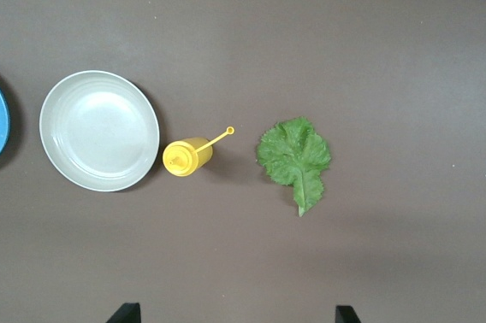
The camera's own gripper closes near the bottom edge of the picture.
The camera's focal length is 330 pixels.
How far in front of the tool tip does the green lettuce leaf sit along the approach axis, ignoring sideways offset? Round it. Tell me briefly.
Approx. 42 cm.

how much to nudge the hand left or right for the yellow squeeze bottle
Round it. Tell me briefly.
Around 9 cm left.

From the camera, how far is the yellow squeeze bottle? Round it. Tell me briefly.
I'd estimate 43 cm.

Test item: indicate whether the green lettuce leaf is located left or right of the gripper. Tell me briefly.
Right, judging by the image.

